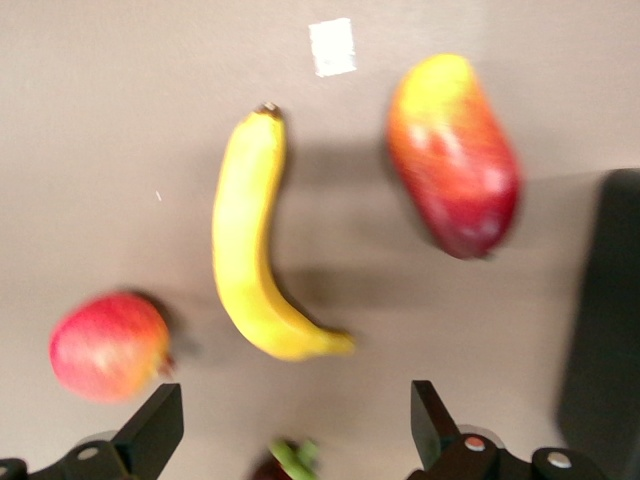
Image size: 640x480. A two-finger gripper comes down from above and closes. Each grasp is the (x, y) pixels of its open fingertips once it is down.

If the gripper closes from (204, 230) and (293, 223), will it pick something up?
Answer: Yes

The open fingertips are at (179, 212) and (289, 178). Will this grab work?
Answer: No

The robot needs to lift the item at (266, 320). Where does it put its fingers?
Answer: [[205, 266], [294, 266]]

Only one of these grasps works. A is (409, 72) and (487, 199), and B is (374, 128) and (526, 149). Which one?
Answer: B

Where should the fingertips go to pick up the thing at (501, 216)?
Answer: [[390, 198], [518, 126]]

